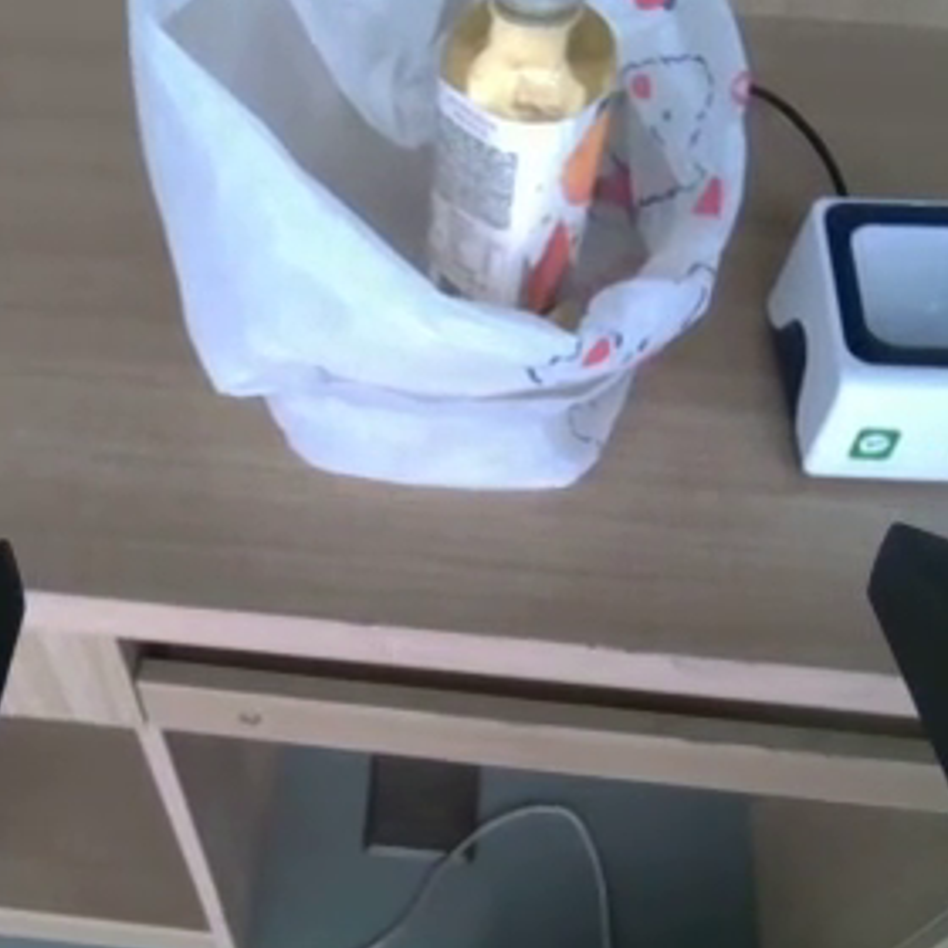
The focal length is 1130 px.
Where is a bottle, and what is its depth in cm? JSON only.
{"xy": [529, 52], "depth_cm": 41.7}
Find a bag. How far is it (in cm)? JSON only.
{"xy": [431, 391], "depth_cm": 42.1}
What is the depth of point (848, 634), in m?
0.447
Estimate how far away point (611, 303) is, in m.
0.422
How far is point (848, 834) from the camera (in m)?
0.894
